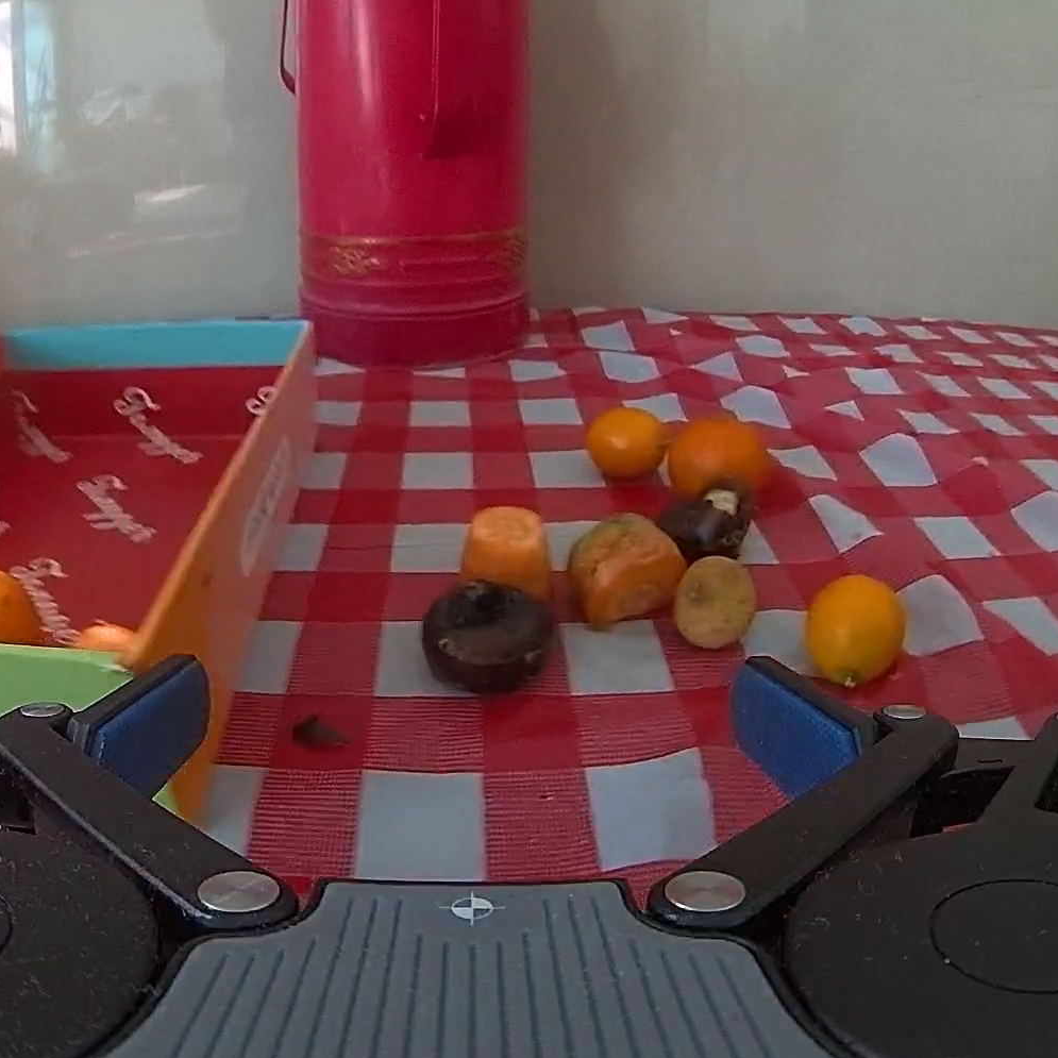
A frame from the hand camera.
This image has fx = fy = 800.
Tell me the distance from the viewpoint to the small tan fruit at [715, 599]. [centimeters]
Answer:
I'd estimate 22.8 centimeters.
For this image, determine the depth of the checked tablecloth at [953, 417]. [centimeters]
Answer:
40.8 centimeters.
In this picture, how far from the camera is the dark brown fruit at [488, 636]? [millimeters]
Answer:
The camera is 216 millimeters from the dark brown fruit at [488, 636].
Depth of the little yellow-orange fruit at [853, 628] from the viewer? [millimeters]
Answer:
The depth is 208 millimeters.
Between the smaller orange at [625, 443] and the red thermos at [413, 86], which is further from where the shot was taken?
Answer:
Looks like the red thermos.
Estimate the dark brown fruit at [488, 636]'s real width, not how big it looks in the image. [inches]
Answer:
1.4 inches, roughly.
